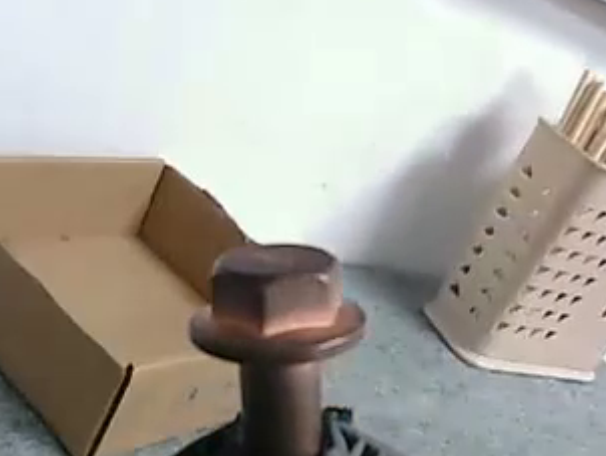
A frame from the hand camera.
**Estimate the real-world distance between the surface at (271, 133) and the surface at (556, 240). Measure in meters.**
~0.196 m

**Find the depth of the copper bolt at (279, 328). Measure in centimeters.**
~10.4 cm

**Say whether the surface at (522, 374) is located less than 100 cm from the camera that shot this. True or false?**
true

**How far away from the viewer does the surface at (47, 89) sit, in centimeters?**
~48.8 cm

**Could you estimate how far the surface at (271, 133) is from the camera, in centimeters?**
~57.1 cm

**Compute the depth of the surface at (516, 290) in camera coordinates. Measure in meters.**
~0.604 m

